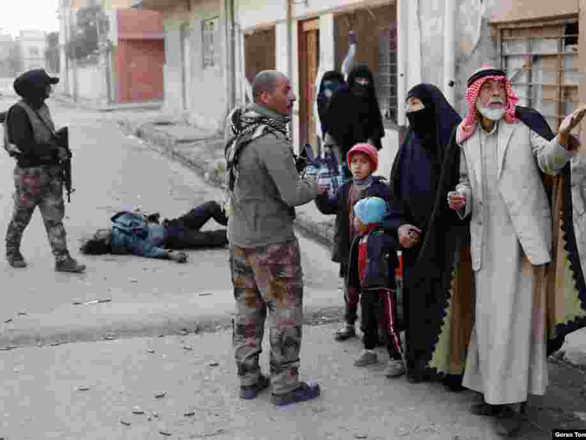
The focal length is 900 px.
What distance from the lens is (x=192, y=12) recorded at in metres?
22.9

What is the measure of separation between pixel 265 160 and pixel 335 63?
8125 mm

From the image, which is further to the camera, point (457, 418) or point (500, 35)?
point (500, 35)

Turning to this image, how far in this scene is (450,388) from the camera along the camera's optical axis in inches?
199

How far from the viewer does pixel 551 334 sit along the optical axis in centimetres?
438

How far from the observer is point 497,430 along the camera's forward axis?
447cm

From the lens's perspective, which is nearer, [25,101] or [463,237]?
[463,237]

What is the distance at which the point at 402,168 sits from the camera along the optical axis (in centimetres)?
514

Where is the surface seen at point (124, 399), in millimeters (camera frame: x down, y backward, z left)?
(1015, -5113, 949)

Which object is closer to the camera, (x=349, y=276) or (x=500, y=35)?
(x=349, y=276)

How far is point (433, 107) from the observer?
4876 mm

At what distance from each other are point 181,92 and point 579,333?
20842mm

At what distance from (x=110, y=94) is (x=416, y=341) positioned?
37.5m

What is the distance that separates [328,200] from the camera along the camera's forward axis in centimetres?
565

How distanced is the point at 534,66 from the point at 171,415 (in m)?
4.93

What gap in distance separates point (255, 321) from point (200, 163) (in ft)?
37.2

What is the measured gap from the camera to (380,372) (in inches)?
214

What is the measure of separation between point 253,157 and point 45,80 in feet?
12.7

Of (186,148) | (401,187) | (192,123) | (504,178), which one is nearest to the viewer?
(504,178)

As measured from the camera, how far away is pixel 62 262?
27.0 ft

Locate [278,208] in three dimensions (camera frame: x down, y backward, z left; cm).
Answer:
(-6, -489, 8)

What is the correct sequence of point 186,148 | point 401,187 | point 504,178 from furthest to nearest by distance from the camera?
point 186,148, point 401,187, point 504,178

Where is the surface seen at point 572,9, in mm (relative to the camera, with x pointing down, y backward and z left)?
(-1712, -7333, -2283)
